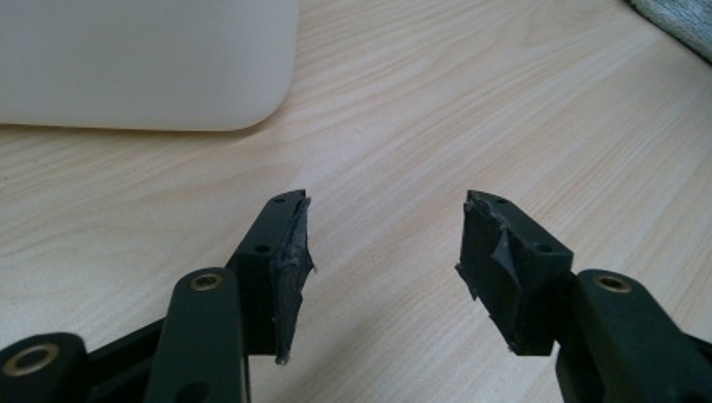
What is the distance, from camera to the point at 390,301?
0.478ft

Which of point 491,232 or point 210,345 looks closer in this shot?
point 210,345

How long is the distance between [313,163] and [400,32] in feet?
0.426

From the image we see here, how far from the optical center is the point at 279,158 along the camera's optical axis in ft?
0.565

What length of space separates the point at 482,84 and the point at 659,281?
0.468 ft

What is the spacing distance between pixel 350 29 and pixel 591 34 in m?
0.205

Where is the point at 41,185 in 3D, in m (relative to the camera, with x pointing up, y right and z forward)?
(0.006, -0.125, 0.144)

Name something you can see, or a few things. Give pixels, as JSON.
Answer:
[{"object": "white bin", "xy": [143, 57]}]

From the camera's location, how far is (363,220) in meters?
0.163

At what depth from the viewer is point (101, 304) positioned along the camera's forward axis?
4.96 inches

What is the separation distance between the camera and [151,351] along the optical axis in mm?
65

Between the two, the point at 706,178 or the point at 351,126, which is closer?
the point at 351,126

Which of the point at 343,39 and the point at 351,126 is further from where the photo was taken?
the point at 343,39

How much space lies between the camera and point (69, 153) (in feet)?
0.504

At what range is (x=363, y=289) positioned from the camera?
5.75 inches

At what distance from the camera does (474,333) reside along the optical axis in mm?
145

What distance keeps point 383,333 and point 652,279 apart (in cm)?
13.8

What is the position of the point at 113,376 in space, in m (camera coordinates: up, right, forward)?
(-0.029, -0.041, 0.061)
